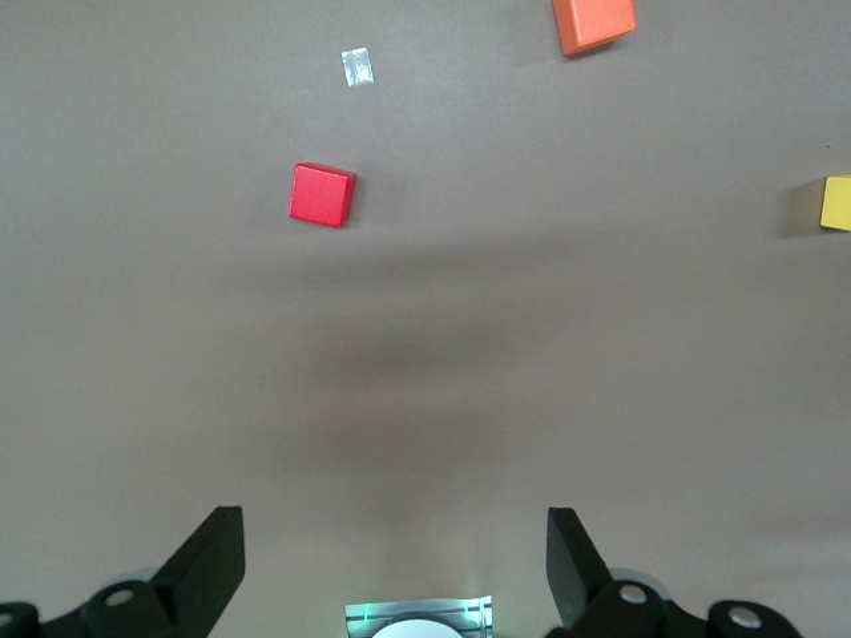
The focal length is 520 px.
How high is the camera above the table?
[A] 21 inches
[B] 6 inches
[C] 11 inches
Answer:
A
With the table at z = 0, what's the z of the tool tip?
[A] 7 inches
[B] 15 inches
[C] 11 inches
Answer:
B
